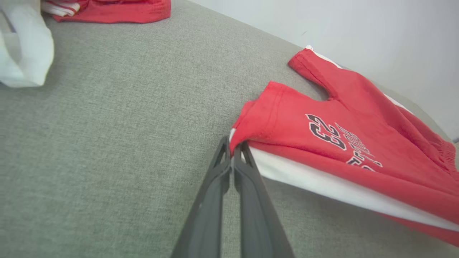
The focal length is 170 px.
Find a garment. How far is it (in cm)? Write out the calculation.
Pixel: (99, 11)
Edges: (69, 11), (170, 11)
Apparent span = 170 - 69 = 101 px
Actual span: about 11.8 cm
Distance = focal length * actual span / apparent span = 170 * 11.8 / 101 = 19.9 cm
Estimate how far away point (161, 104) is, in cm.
15.3
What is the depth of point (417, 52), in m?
0.595
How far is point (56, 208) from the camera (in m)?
0.097
